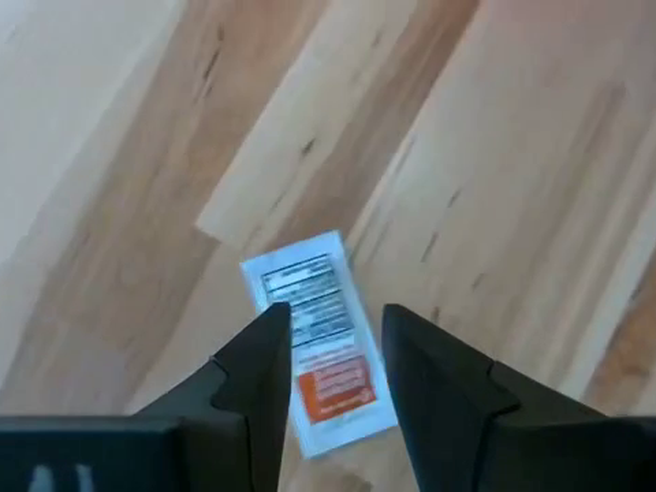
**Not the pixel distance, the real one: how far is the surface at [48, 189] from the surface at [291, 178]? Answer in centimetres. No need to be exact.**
8 centimetres

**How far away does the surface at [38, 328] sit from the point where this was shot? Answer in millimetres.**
128 millimetres

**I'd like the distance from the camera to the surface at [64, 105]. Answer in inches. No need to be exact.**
5 inches

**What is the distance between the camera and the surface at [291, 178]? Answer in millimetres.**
139 millimetres

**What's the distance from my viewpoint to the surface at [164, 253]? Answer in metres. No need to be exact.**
0.13 metres

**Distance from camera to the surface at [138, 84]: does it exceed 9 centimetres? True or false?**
True

